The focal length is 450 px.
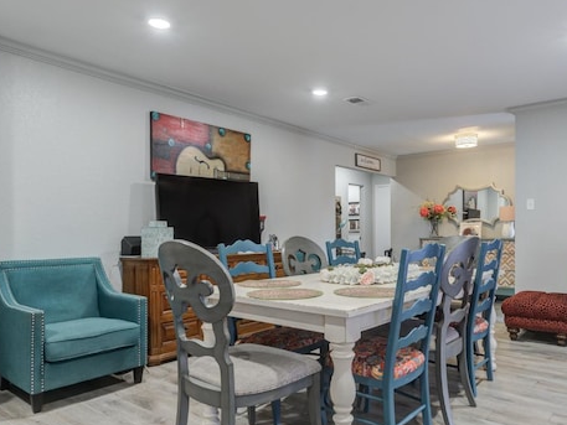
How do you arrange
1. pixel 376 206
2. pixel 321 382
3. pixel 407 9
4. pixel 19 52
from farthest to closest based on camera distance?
pixel 376 206 > pixel 19 52 > pixel 407 9 > pixel 321 382

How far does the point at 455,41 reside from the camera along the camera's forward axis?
309 centimetres

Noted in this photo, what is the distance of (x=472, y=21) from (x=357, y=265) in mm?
1696

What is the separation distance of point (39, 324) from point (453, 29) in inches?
124

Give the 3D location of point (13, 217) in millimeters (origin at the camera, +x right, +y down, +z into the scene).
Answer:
(-1887, 40, 3320)

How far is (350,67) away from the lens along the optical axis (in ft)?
12.1

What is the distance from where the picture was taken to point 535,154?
4.62 m

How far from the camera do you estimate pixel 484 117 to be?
17.0ft

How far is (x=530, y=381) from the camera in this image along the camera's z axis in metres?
3.00

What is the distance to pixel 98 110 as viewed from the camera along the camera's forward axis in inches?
151

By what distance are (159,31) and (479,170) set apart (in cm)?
562

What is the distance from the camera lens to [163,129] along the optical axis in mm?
4228

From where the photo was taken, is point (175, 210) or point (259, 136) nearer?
point (175, 210)

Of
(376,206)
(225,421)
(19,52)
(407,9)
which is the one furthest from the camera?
(376,206)

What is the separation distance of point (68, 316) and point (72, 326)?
0.29 metres

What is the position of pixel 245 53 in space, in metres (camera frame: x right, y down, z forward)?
(-0.28, -1.18, 3.45)

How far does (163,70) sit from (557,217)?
4.07 metres

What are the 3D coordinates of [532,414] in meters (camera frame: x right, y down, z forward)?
(1.43, 1.16, 2.43)

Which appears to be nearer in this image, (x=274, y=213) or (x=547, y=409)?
(x=547, y=409)

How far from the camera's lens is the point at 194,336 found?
3896mm

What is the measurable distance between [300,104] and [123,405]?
326 cm

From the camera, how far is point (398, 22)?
2.85 metres
